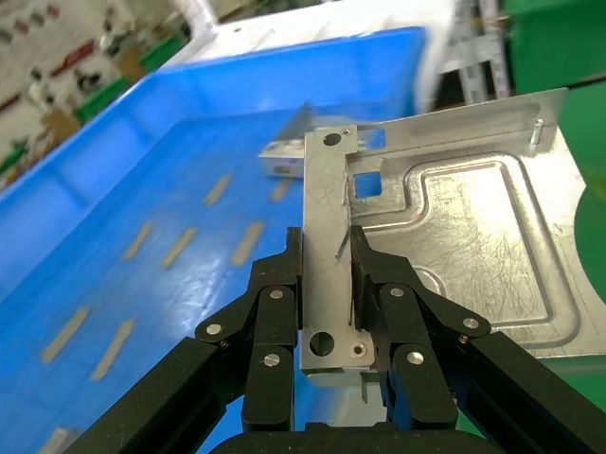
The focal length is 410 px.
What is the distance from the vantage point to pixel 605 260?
490mm

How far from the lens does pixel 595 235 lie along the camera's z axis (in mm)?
521

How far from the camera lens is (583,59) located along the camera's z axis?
1155 millimetres

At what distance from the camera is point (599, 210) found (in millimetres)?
547

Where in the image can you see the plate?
(462,227)

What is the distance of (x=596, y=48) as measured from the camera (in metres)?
1.126

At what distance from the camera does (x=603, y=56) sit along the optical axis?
112.9 centimetres

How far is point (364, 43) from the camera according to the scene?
429 mm

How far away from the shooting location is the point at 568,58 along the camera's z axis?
1.171 meters
